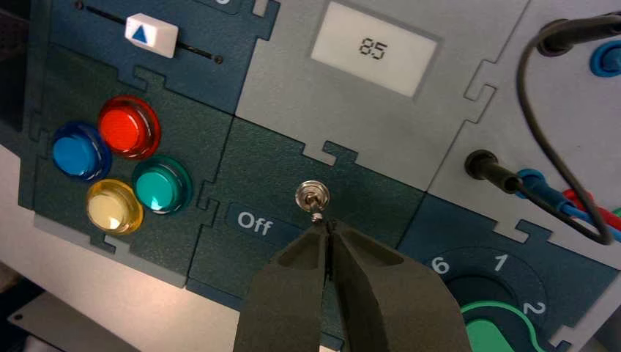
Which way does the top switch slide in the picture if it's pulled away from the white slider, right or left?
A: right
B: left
A

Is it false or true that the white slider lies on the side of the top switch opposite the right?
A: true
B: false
A

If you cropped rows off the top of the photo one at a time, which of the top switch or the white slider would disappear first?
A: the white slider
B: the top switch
A

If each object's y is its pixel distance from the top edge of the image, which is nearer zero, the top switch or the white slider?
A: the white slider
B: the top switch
A

